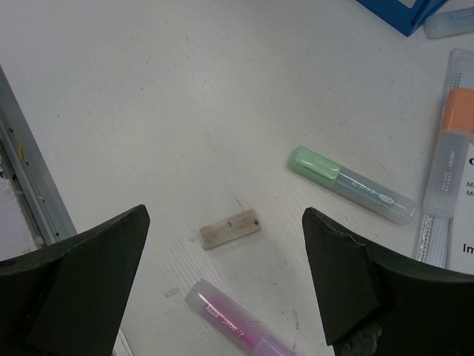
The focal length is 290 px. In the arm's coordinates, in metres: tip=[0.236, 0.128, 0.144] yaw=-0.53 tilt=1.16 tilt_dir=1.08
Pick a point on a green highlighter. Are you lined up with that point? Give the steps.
Green highlighter: at (364, 192)
Where the gripper would land, going straight down: (244, 235)
Gap right in the image ≈ 0.108 m
Gap up in the image ≈ 0.037 m
Image right, in the arm's axes = (cos(yaw), sin(yaw)) = (cos(-0.53), sin(-0.53)) = (0.863, -0.506)
Image up, in the arm's axes = (-sin(yaw), cos(yaw)) = (0.506, 0.863)
Move = gap right × image right + gap up × image up = 0.108 × (0.863, -0.506) + 0.037 × (0.506, 0.863) = (0.112, -0.023) m
Target = tip + move = (0.236, 0.128) + (0.112, -0.023) = (0.348, 0.105) m
Distance to move = √(0.112² + (-0.023)²) = 0.114 m
Lined up (within 0.02 m)? 0.114 ≥ 0.02, so no
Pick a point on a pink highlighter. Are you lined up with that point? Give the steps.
Pink highlighter: at (221, 311)
Where the gripper would land, going straight down: (244, 235)
Gap right in the image ≈ -0.020 m
Gap up in the image ≈ -0.065 m
Image right, in the arm's axes = (cos(yaw), sin(yaw)) = (cos(-0.53), sin(-0.53)) = (0.863, -0.506)
Image up, in the arm's axes = (-sin(yaw), cos(yaw)) = (0.506, 0.863)
Move = gap right × image right + gap up × image up = -0.020 × (0.863, -0.506) + (-0.065) × (0.506, 0.863) = (-0.050, -0.046) m
Target = tip + move = (0.236, 0.128) + (-0.050, -0.046) = (0.186, 0.082) m
Distance to move = √((-0.050)² + (-0.046)²) = 0.068 m
Lined up (within 0.02 m)? 0.068 ≥ 0.02, so no
